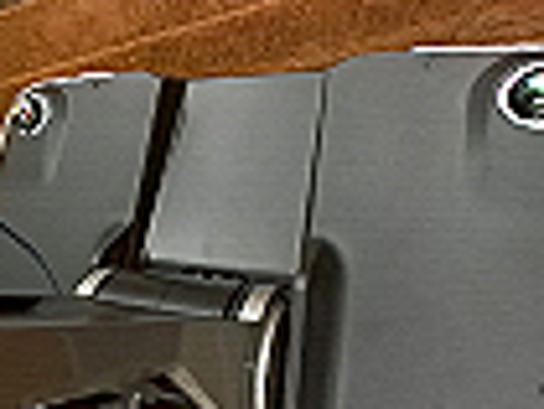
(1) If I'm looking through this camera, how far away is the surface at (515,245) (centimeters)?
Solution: 40.3
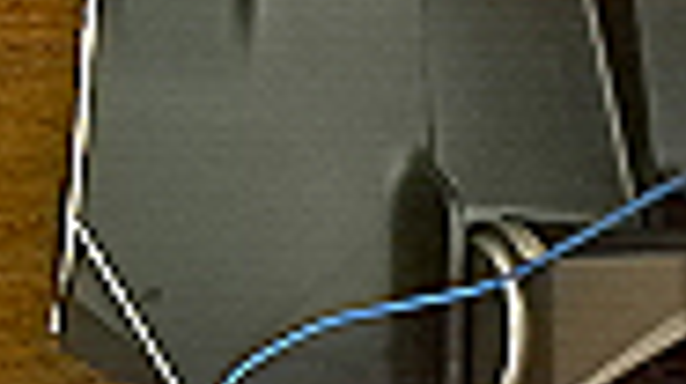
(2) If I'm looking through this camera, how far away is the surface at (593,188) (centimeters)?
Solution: 52.7
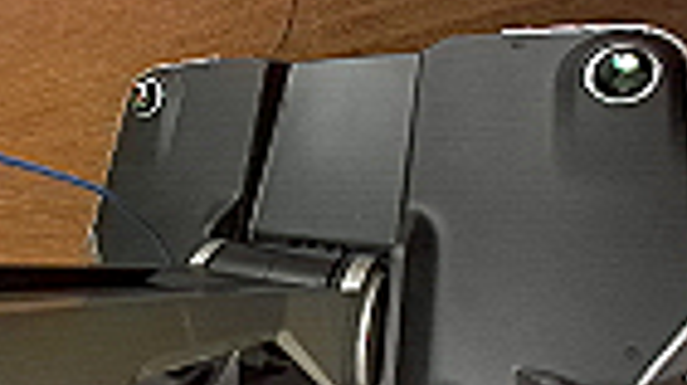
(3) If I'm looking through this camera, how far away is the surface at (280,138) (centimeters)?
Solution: 54.3
